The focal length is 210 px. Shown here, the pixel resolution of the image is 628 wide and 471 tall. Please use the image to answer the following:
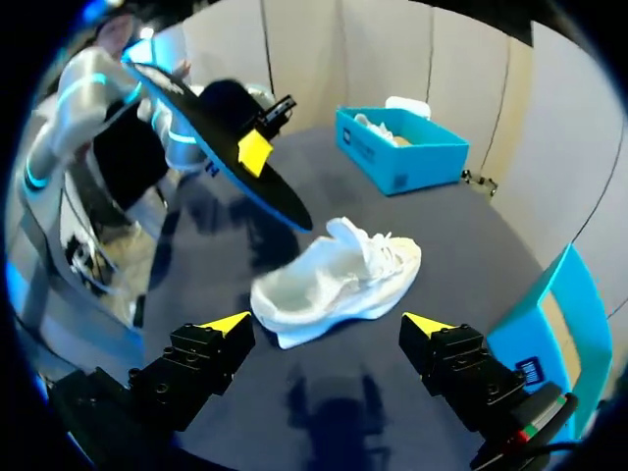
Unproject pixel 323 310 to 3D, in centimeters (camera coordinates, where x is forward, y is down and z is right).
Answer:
(23.9, 8.3, -0.5)

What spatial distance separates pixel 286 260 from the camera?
15.57 inches

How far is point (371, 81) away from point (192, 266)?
200.4 centimetres

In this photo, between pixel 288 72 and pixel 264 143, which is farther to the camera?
pixel 288 72

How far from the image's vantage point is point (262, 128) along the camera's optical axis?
0.647 ft

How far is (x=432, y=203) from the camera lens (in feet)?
1.618

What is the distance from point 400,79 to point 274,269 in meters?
2.016

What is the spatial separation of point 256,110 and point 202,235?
1.206 ft

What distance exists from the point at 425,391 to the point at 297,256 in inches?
13.16

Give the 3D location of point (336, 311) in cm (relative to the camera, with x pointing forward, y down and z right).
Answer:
(24.9, 8.8, 1.1)

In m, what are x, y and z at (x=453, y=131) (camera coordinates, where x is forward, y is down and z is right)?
(1.641, -1.143, 1.317)

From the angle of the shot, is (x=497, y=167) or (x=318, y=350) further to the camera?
(x=497, y=167)

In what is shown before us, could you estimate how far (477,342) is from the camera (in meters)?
0.061

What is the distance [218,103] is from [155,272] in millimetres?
432

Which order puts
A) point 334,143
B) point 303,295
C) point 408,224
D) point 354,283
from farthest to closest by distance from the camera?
point 334,143, point 408,224, point 303,295, point 354,283

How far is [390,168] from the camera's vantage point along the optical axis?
1.505 feet

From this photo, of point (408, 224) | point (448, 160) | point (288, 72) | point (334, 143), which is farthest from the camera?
point (288, 72)

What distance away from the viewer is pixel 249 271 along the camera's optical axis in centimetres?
38.1

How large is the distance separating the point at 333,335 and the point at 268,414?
16.7 cm

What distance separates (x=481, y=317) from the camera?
0.956 ft

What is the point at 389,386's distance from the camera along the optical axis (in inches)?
9.50

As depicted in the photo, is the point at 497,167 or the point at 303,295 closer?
the point at 303,295

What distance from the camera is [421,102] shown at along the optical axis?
4.954 ft
